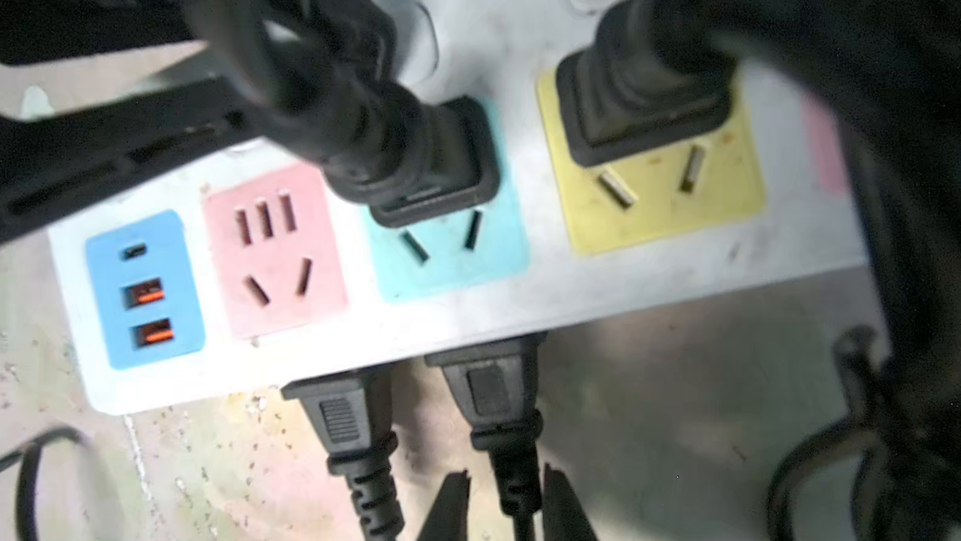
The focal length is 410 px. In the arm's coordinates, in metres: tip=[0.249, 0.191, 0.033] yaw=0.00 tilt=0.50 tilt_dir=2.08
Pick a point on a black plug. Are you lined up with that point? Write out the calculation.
Black plug: pixel (488, 387)
Where the gripper would land: (493, 486)
Gap right in the picture ≈ 0.000 m
Gap up in the picture ≈ 0.022 m
Picture right, in the arm's axes = (cos(yaw), sin(yaw)) = (cos(0.00), sin(0.00)) = (1.000, 0.000)
Picture up, in the arm's axes = (-sin(yaw), cos(yaw)) = (0.000, 1.000)
Move = gap right × picture right + gap up × picture up = 0.000 × (1.000, 0.000) + 0.022 × (0.000, 1.000) = (0.000, 0.022) m
Target = tip + move = (0.249, 0.191) + (0.000, 0.022) = (0.249, 0.213) m
Length of the move = √(0.000² + 0.022²) = 0.022 m
Lined up (within 0.02 m)? 0.022 ≥ 0.02, so no
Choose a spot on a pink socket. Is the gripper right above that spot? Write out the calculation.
Pink socket: pixel (271, 249)
Where the gripper would land: (493, 486)
Gap right in the picture ≈ -0.052 m
Gap up in the picture ≈ 0.050 m
Picture right, in the arm's axes = (cos(yaw), sin(yaw)) = (cos(0.00), sin(0.00)) = (1.000, 0.000)
Picture up, in the arm's axes = (-sin(yaw), cos(yaw)) = (0.000, 1.000)
Move = gap right × picture right + gap up × picture up = -0.052 × (1.000, 0.000) + 0.050 × (0.000, 1.000) = (-0.052, 0.050) m
Target = tip + move = (0.249, 0.191) + (-0.052, 0.050) = (0.197, 0.241) m
Length of the move = √((-0.052)² + 0.050²) = 0.072 m
Lined up (within 0.02 m)? 0.072 ≥ 0.02, so no
